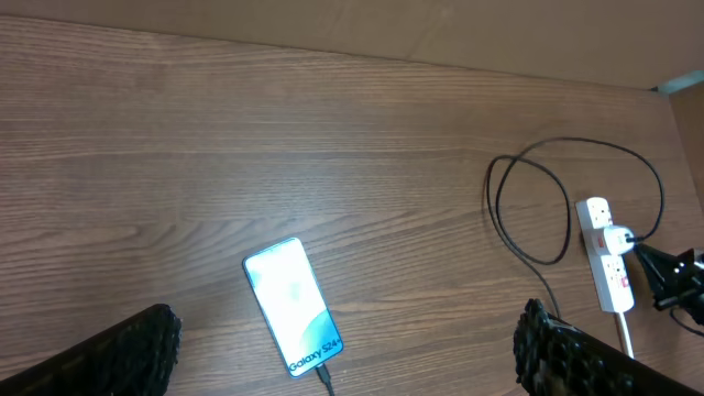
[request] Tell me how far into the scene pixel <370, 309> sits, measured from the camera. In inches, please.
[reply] 19.3
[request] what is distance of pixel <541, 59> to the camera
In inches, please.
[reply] 25.8
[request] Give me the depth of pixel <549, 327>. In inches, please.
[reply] 3.3
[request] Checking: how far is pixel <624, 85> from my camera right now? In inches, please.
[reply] 31.7
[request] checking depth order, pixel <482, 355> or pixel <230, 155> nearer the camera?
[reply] pixel <230, 155>
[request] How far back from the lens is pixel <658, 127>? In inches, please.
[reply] 32.9
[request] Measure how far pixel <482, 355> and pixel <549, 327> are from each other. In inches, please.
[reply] 20.5
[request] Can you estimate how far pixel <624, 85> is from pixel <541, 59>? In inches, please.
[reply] 12.1
